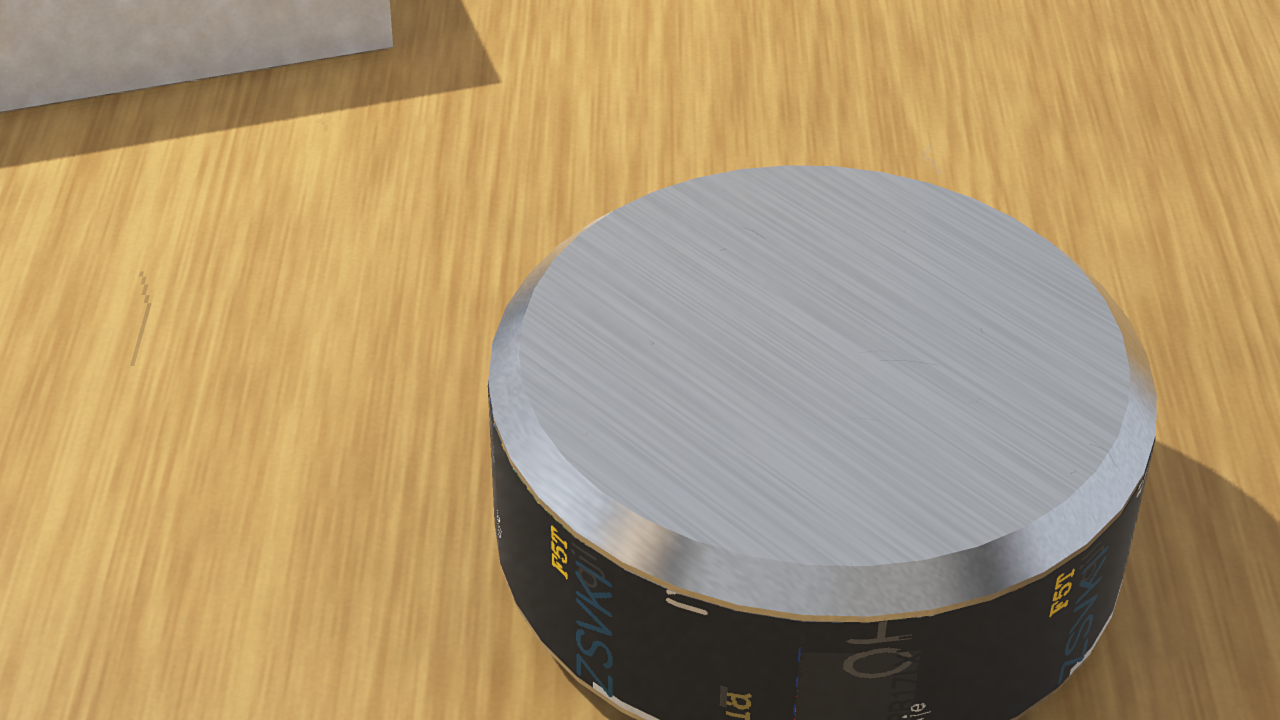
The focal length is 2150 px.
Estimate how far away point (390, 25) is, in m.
0.382
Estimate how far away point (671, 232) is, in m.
0.289
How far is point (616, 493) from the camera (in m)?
0.251
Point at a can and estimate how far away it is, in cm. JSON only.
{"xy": [816, 452], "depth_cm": 25.7}
